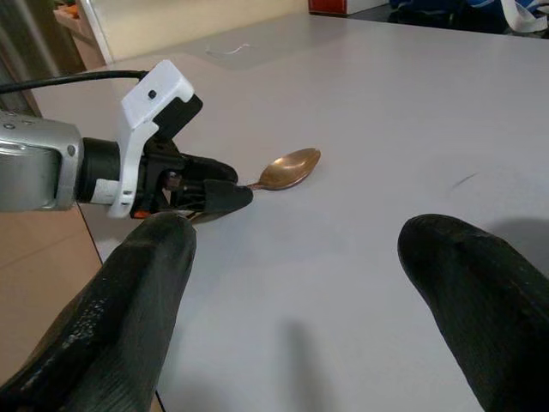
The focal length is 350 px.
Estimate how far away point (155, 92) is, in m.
0.227
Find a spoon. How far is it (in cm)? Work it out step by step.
Location: (288, 171)
Edge pixels: (278, 159), (292, 186)
Size in the image = sqrt((292 - 278)**2 + (186 - 159)**2) = 30 px
Real size ~ 3.0 cm
Depth = focal length * real size / size in the image = 350 * 3.0 / 30 = 35.0 cm
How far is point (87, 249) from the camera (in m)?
0.282
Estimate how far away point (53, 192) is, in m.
0.211
